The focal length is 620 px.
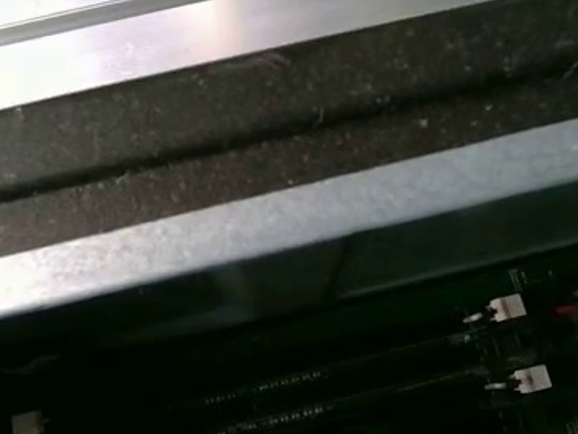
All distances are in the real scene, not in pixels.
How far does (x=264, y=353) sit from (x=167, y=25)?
0.466 ft

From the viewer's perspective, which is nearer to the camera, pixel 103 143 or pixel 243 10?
pixel 103 143

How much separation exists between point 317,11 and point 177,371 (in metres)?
0.154

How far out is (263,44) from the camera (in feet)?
0.819

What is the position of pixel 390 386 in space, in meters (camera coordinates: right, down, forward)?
(0.031, 0.051, 0.192)

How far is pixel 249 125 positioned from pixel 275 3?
0.217m

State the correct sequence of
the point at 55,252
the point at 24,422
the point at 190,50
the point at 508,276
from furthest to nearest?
the point at 190,50 → the point at 508,276 → the point at 24,422 → the point at 55,252

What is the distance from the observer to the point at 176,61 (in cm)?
24.7

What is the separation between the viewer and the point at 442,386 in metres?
0.191

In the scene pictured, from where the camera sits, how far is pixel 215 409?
0.621ft

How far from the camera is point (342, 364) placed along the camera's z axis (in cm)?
19.4

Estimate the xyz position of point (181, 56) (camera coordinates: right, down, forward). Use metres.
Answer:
(-0.044, -0.066, 0.248)

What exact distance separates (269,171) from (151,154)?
11mm

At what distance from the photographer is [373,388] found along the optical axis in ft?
0.629

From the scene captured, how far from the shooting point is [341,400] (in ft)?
0.625

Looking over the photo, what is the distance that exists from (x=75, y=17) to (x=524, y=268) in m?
0.201

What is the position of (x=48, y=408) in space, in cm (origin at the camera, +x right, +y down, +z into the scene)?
(-7.2, 5.7, 18.4)

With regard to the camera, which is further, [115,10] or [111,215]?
[115,10]

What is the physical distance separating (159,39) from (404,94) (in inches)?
8.46

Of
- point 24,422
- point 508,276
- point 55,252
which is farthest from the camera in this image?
point 508,276

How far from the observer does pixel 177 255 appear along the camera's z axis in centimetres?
5.3

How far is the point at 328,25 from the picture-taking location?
0.252 metres

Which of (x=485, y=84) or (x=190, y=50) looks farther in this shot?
(x=190, y=50)
